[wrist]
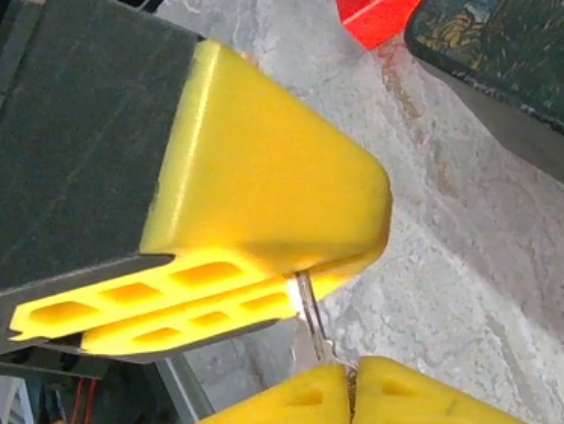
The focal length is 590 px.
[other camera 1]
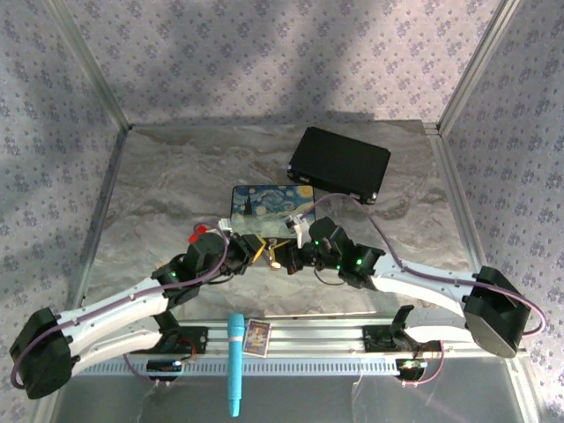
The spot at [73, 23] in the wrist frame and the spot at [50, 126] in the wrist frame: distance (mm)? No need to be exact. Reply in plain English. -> Just about 17 millimetres.
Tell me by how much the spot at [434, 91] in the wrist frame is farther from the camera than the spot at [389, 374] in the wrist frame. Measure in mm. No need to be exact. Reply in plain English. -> Something like 219 millimetres.
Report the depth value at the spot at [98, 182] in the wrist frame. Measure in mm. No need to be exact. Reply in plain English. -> Estimated at 83 millimetres.
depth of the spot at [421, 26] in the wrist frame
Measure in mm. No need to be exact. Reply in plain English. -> Its depth is about 207 millimetres.
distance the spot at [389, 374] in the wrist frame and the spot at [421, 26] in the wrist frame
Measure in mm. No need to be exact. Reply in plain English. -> approx 155 millimetres
